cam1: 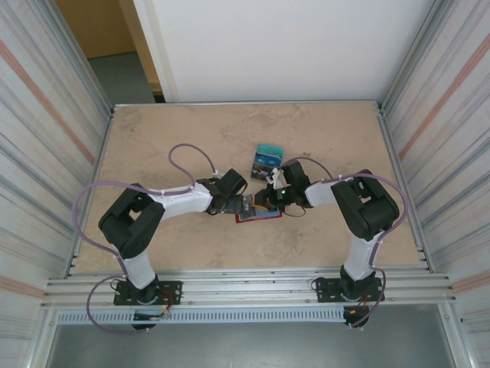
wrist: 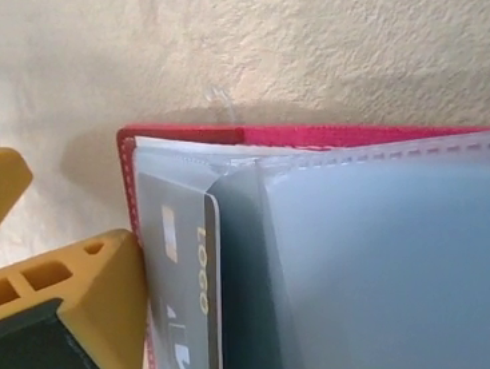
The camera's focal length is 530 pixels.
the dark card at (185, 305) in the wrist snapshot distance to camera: 10.8 centimeters
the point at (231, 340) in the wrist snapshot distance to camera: 10.2 centimeters
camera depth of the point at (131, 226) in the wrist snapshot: 14.6 centimeters
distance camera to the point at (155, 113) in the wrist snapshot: 12.7 centimeters
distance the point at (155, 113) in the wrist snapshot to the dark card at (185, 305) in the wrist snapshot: 4.7 centimeters
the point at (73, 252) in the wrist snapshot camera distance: 12.5 centimeters
